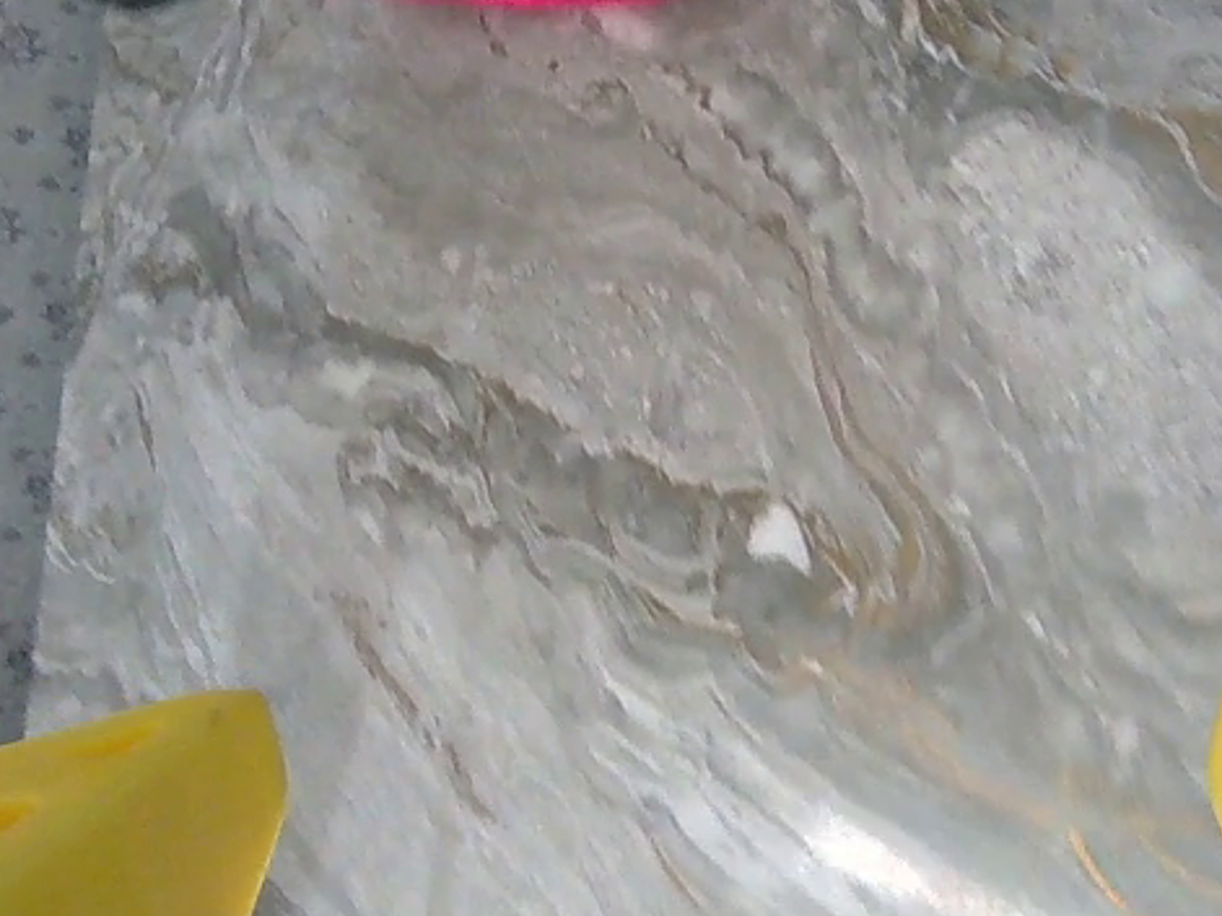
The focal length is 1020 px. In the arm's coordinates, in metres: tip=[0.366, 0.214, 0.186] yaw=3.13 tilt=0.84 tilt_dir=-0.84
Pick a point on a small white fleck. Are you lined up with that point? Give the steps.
Small white fleck: pixel (779, 538)
Where the gripper would land, going straight down: (1194, 584)
Error right in the picture ~ -0.112 m
Error up in the picture ~ 0.009 m
Picture right, in the arm's axes = (cos(yaw), sin(yaw)) = (cos(3.13), sin(3.13)) = (-1.000, 0.012)
Picture up, in the arm's axes = (-sin(yaw), cos(yaw)) = (-0.012, -1.000)
Move = error right * picture right + error up * picture up = -0.112 * (-1.000, 0.012) + 0.009 * (-0.012, -1.000) = (0.112, -0.010) m
New position = tip + move = (0.366, 0.214) + (0.112, -0.010) = (0.478, 0.204) m
Length of the move = sqrt(0.112**2 + (-0.010)**2) = 0.112 m
Lined up (within 0.02 m)? 0.112 >= 0.02, so no
